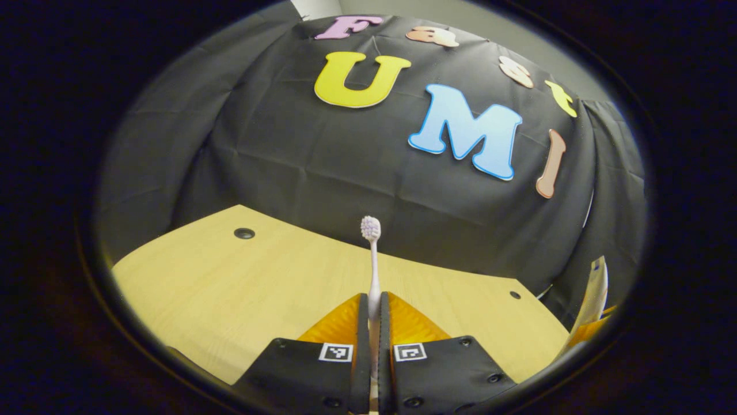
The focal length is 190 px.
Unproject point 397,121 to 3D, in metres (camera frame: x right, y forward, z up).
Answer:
(0.076, 0.460, 0.298)

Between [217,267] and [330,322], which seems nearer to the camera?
[330,322]

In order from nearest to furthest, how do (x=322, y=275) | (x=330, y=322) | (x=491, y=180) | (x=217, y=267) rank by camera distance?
(x=330, y=322) → (x=217, y=267) → (x=322, y=275) → (x=491, y=180)

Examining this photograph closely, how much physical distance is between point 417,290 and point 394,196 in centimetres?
29.3

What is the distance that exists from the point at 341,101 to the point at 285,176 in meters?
0.317

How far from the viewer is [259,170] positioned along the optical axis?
526mm

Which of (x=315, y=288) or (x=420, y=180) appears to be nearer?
(x=315, y=288)

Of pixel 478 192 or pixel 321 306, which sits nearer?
pixel 321 306

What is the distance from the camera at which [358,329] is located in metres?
0.081

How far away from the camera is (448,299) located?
37.9 centimetres

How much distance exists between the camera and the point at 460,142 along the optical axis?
0.467 meters

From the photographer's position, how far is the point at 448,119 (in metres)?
0.447

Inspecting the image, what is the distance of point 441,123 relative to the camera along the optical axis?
45.2 centimetres

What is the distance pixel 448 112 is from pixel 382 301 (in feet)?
1.889

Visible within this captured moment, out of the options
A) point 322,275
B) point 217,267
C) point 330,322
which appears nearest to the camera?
point 330,322

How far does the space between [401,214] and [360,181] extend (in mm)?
162

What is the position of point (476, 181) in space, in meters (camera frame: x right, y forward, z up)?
(0.325, 0.491, 0.111)

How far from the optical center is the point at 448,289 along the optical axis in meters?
0.427

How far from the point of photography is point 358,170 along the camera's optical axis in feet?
1.664

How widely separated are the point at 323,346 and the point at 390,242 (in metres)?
0.514

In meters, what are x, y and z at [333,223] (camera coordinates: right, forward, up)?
(-0.114, 0.564, -0.034)

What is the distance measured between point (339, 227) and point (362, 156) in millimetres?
253

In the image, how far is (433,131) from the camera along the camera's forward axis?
458 mm
